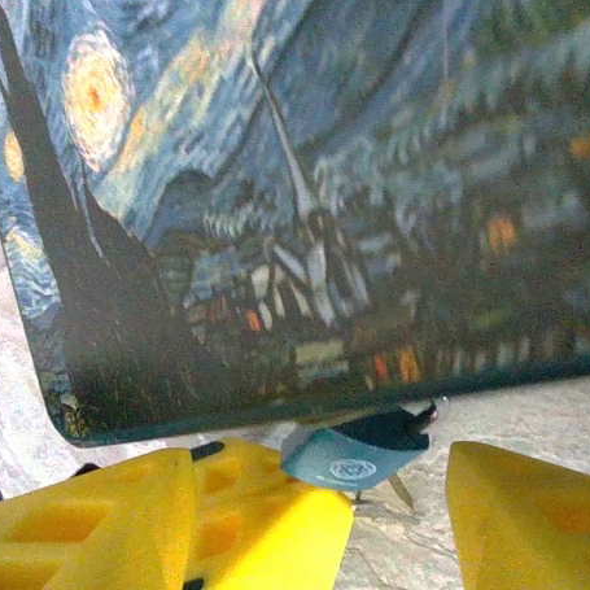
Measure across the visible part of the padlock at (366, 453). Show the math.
Physical span ≈ 3.5 cm
Opposite edges: (284, 470), (429, 441)
Apparent span = √((429 - 284)² + (470 - 441)²) = 148 px
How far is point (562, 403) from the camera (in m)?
0.117
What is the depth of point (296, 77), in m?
0.062
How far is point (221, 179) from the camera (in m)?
0.072
